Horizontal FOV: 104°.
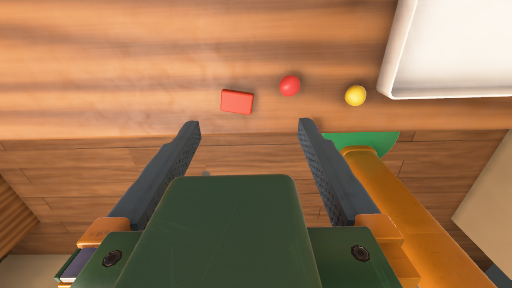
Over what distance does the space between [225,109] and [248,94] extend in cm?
3.8

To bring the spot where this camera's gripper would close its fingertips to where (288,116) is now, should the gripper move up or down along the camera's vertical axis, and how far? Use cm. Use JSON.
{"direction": "up", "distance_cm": 2.7}

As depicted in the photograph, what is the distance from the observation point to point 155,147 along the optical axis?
3.944 feet

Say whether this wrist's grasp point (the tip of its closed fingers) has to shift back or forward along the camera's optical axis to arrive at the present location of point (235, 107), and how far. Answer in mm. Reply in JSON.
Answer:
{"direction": "forward", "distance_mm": 111}

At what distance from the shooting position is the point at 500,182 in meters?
1.150

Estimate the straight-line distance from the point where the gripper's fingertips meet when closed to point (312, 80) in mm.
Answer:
149

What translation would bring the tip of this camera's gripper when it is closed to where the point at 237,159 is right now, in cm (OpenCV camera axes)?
(-10.7, 10.7, 106.7)

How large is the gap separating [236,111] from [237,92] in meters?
0.026

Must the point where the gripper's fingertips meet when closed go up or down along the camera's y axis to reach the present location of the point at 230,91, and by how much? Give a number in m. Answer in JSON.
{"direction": "up", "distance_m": 0.057}

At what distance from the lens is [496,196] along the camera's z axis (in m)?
1.171

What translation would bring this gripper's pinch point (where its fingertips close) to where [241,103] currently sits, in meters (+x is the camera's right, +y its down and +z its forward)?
(-0.014, -0.042, 0.108)

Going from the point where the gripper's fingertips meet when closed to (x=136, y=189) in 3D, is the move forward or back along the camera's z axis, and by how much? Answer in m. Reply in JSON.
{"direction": "back", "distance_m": 0.075}

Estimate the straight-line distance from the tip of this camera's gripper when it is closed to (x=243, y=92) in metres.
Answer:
0.120

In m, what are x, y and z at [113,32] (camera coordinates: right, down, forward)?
(-0.173, -0.135, 0.246)

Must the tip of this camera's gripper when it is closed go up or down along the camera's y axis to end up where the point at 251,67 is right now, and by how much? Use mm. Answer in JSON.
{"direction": "up", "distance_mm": 87}

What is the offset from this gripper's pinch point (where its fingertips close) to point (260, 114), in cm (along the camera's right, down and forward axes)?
(1.2, -3.0, 12.8)

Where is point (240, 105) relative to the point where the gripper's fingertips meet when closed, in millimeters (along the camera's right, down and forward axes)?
(-15, -40, 109)

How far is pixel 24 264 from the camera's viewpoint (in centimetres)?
171.0

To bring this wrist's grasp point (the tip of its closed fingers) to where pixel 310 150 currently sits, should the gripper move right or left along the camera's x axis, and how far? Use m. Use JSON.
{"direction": "right", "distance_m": 0.040}

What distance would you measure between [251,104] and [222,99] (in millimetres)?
40
